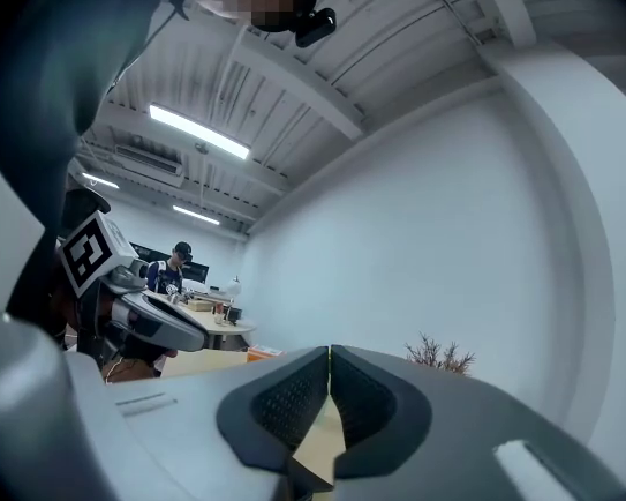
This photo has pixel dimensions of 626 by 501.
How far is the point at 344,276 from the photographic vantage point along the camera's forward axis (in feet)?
4.286

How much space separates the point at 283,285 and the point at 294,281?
9.97 inches

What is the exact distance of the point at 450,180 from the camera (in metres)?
0.802

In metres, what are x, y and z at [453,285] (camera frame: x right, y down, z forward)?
(0.664, 0.161, 0.659)

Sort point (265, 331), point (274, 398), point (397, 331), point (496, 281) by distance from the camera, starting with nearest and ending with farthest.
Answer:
point (274, 398), point (496, 281), point (397, 331), point (265, 331)

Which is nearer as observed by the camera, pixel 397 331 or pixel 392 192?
pixel 397 331

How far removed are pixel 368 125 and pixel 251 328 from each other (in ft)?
7.183

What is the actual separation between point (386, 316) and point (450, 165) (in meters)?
1.004

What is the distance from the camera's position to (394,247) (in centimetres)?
100.9

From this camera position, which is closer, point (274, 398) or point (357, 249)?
point (274, 398)

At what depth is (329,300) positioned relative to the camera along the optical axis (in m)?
1.354

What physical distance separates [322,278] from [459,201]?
1.166m

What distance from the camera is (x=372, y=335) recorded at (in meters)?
0.940

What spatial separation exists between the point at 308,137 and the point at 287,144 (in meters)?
0.315

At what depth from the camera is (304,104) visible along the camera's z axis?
5.002 ft

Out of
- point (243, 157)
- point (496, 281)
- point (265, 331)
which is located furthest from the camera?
point (265, 331)

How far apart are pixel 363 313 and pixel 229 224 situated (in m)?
4.302

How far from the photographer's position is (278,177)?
2.662 meters

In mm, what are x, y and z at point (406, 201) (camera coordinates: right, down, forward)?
(605, -332, 1028)

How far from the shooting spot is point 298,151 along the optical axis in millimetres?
2183

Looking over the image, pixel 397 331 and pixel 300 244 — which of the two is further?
pixel 300 244

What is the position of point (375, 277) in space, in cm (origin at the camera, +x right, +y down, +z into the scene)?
(40.3, 17.5, 107.0)

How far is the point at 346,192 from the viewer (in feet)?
5.252
